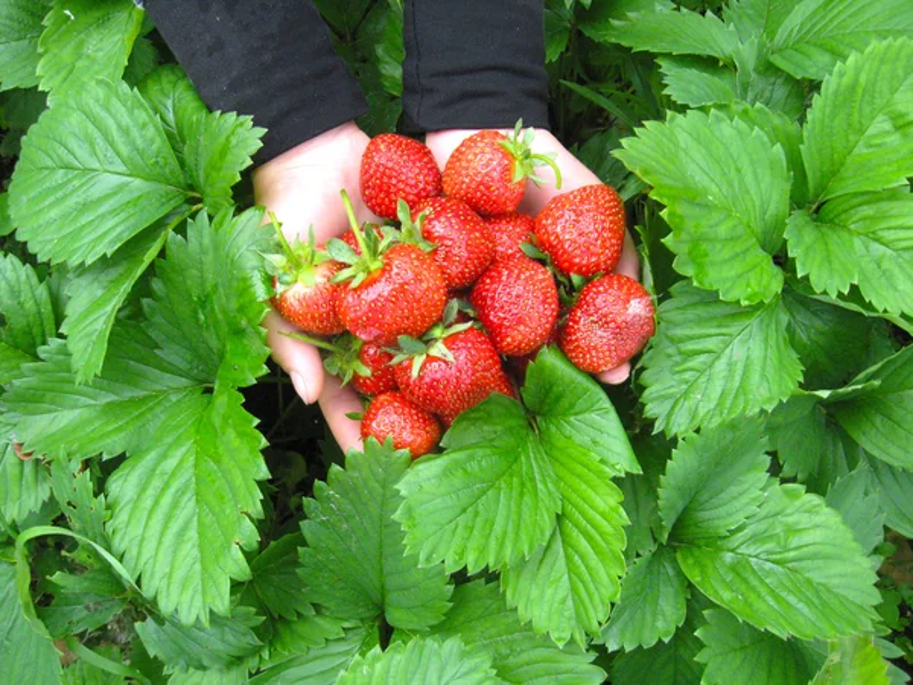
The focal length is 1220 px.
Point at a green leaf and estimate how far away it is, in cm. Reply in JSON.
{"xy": [189, 506], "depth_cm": 55.9}
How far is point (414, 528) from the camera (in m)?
0.542
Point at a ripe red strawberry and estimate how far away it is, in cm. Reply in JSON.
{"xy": [454, 373], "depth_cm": 56.9}
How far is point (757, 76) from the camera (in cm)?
66.0
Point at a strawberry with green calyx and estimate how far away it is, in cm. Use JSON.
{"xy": [387, 286], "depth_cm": 55.0}
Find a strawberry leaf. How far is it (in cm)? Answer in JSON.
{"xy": [787, 568], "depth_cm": 57.2}
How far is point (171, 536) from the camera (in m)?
0.559
